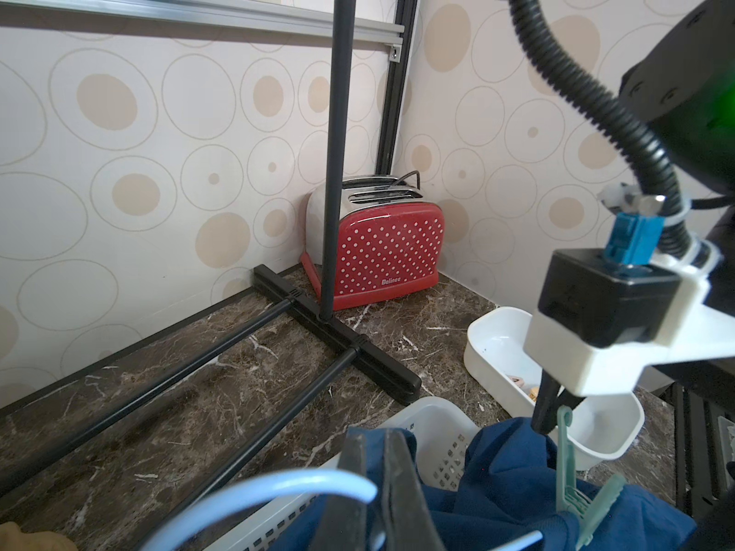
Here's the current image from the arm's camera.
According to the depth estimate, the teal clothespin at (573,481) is 7.6 inches from the camera.
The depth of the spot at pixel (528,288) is 27.4 inches.
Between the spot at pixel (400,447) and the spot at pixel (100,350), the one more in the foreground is the spot at pixel (400,447).
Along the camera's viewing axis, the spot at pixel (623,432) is 16.6 inches out.
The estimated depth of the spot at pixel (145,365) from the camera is 18.7 inches.
